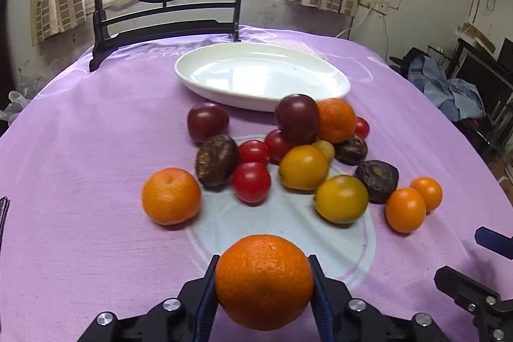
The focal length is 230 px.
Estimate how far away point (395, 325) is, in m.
0.067
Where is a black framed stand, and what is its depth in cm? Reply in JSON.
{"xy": [106, 44], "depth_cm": 35.6}
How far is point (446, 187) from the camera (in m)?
0.224
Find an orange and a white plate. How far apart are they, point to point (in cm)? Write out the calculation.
Orange: pixel (263, 276), depth: about 8.7 cm
White plate: pixel (241, 74), depth: about 31.4 cm
Difference across the image: about 23.3 cm
Depth difference = 31.4 - 8.7 = 22.7 cm
Distance = sqrt(difference across the image^2 + depth difference^2) = sqrt(23.3^2 + 22.7^2) = 32.5 cm
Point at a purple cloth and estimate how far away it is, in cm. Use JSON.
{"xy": [83, 251], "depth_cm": 13.3}
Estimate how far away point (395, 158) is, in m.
0.243
